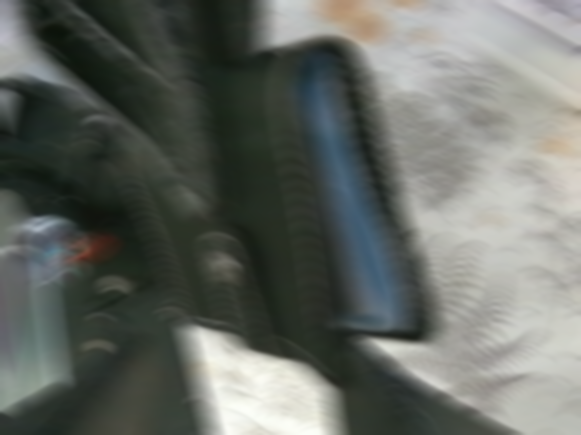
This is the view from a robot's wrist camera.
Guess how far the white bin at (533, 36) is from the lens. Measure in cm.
41.5 cm
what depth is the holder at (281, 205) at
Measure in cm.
13.9 cm
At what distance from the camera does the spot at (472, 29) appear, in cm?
45.0 cm
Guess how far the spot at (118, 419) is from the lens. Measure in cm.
10.1 cm
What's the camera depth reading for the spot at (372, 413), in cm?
9.3 cm
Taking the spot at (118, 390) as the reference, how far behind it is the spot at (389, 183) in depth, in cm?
3.3 cm
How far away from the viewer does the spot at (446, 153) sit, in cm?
45.3 cm
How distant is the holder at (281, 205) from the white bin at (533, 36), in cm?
34.0 cm
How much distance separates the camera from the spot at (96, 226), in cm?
51.8 cm
